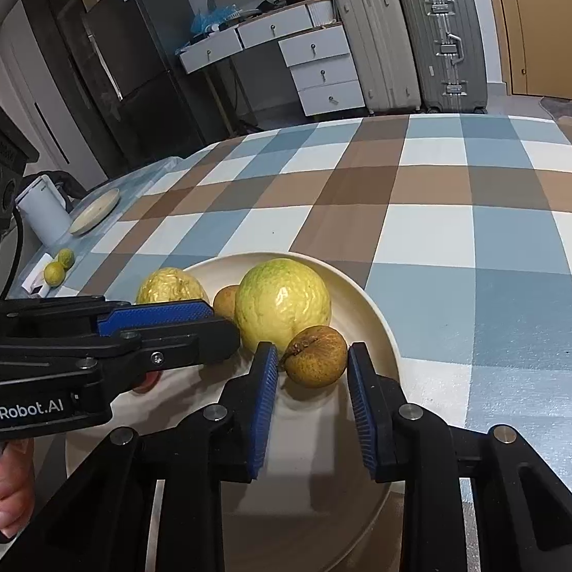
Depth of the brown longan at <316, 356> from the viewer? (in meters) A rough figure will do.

Approximately 0.12 meters

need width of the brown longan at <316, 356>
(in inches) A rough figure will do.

Approximately 1 inch

